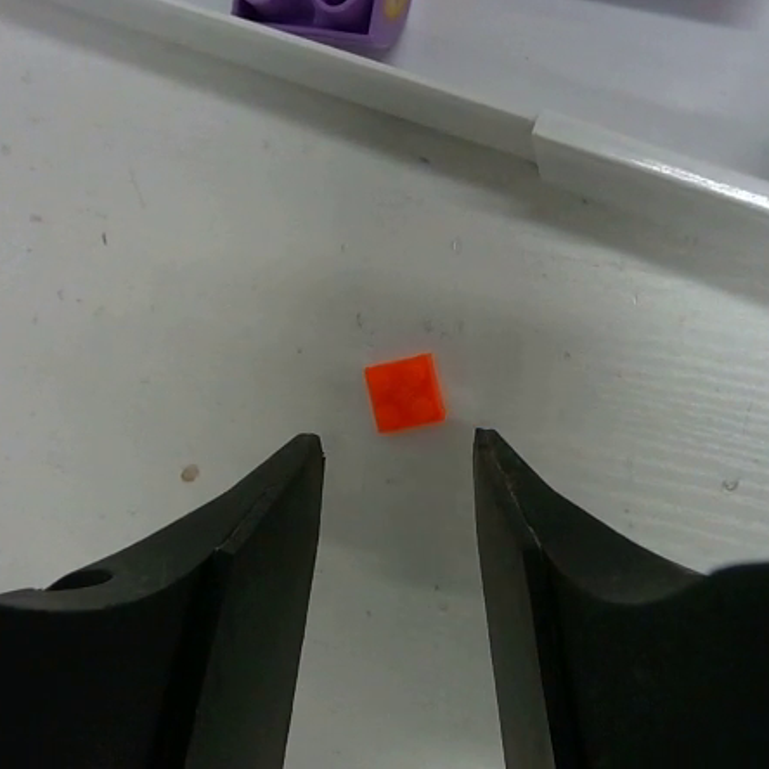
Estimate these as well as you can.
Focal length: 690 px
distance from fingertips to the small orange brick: 1.6 cm
